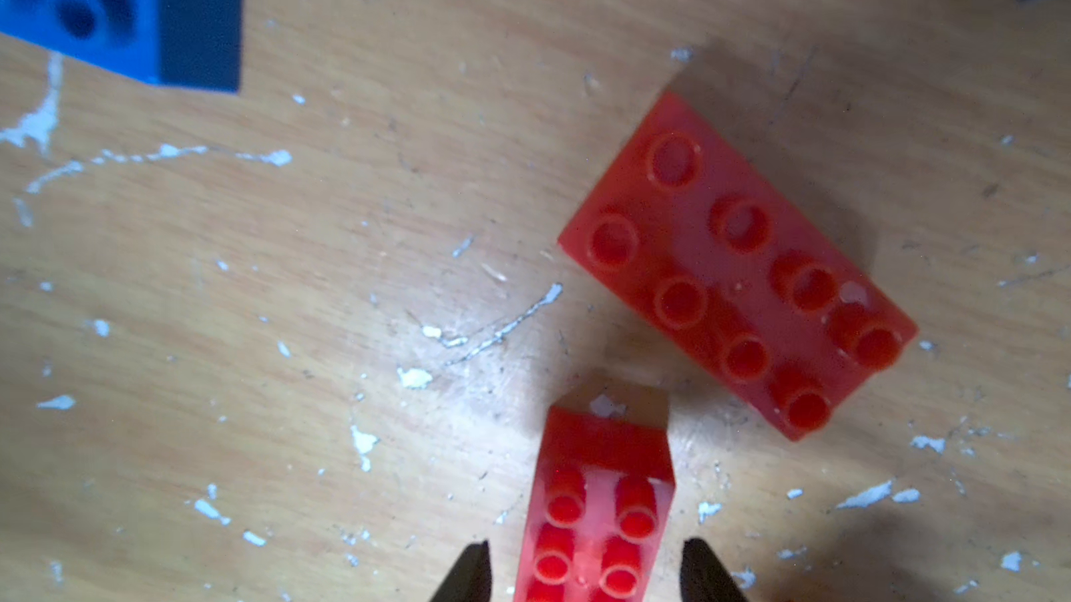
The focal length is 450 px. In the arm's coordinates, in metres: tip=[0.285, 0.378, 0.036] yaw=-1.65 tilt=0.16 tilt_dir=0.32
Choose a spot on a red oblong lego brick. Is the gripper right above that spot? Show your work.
Red oblong lego brick: pixel (591, 559)
Going straight down, the gripper lands at: (578, 536)
Gap right in the picture ≈ 0.003 m
Gap up in the picture ≈ -0.007 m
Picture right, in the arm's axes = (cos(yaw), sin(yaw)) = (cos(-1.65), sin(-1.65)) = (-0.079, -0.997)
Picture up, in the arm's axes = (-sin(yaw), cos(yaw)) = (0.997, -0.079)
Move = gap right × picture right + gap up × picture up = 0.003 × (-0.079, -0.997) + (-0.007) × (0.997, -0.079) = (-0.007, -0.002) m
New position = tip + move = (0.285, 0.378) + (-0.007, -0.002) = (0.278, 0.376) m
Distance to move = √((-0.007)² + (-0.002)²) = 0.007 m
Lined up (within 0.02 m)? 0.007 < 0.02, so yes
